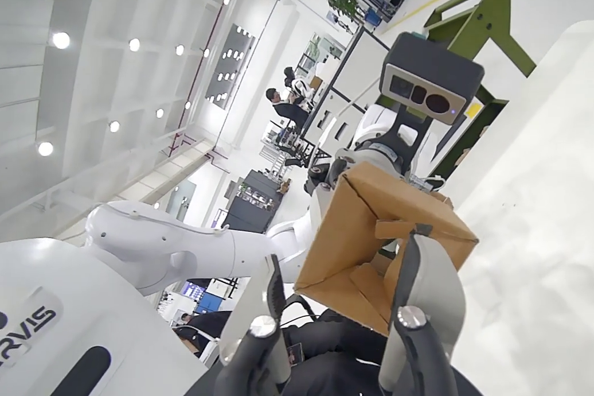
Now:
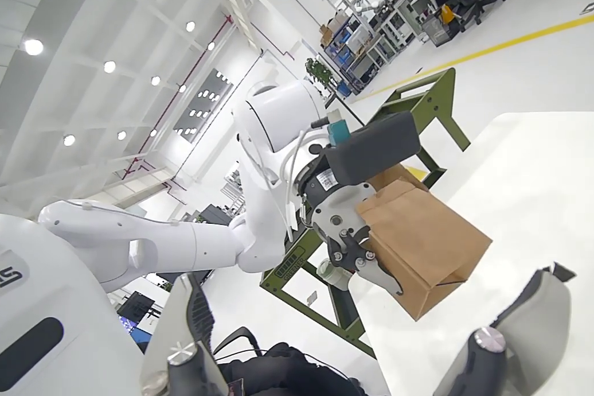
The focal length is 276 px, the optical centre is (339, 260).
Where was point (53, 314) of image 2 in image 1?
[96, 343]
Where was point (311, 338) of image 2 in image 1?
hidden
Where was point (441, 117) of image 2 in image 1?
[496, 37]
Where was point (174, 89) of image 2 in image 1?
[198, 55]
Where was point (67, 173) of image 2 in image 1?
[120, 158]
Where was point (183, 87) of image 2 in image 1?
[207, 51]
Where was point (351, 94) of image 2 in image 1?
[382, 22]
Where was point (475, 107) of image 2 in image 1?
[534, 20]
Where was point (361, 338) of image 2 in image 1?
hidden
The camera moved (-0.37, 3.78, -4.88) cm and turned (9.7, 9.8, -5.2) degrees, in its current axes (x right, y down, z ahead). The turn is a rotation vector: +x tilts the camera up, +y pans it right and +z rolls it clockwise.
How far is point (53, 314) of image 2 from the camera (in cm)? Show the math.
Same point in image 1: (96, 343)
Lens distortion: too large to triangulate
Depth ~ 22.2 cm
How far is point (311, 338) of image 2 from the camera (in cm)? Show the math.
Same point in image 1: hidden, so can't triangulate
Depth ~ 202.3 cm
